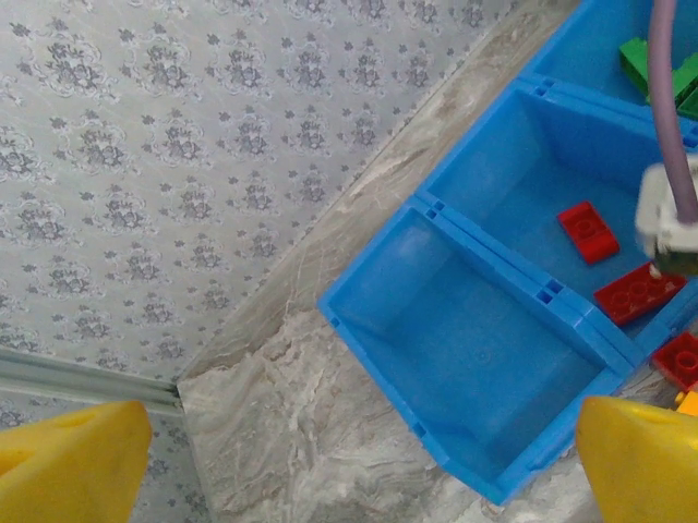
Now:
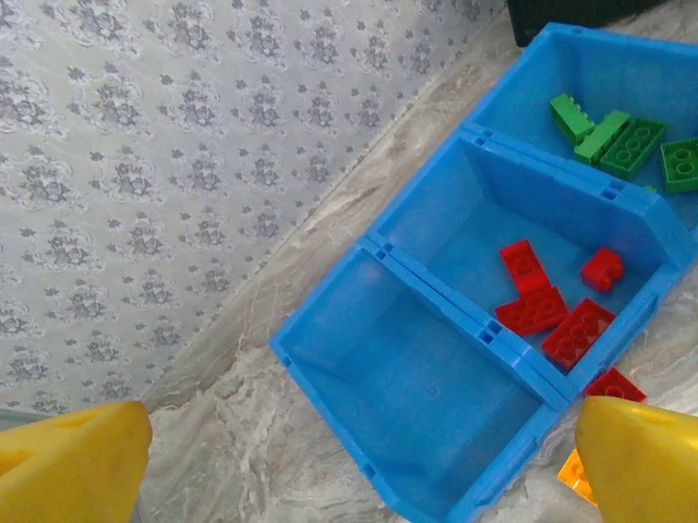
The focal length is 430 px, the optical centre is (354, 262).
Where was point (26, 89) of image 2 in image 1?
[81, 53]
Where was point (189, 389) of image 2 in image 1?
[238, 351]
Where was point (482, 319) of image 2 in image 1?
[541, 279]
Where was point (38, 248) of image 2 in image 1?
[97, 212]
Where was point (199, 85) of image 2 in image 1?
[244, 44]
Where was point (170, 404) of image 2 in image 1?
[221, 365]
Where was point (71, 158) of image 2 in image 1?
[124, 122]
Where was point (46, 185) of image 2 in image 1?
[102, 149]
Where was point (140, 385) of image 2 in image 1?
[192, 346]
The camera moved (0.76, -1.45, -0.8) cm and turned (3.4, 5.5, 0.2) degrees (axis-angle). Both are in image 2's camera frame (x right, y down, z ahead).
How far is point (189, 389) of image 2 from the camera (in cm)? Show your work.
Same point in image 1: (238, 351)
Lens distortion: small
With the camera's turn undone = (238, 351) rotated by (-3.4, -5.5, -0.2) degrees = (191, 382)
Disparity in y = 382 - 389 = -7 px, too small to triangulate
Estimated depth ≈ 63.3 cm
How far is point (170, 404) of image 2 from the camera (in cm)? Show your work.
Same point in image 1: (221, 365)
Lens distortion: small
With the camera's turn undone = (221, 365) rotated by (-3.4, -5.5, -0.2) degrees = (172, 397)
Disparity in y = 397 - 404 = -7 px, too small to triangulate
Estimated depth ≈ 63.8 cm
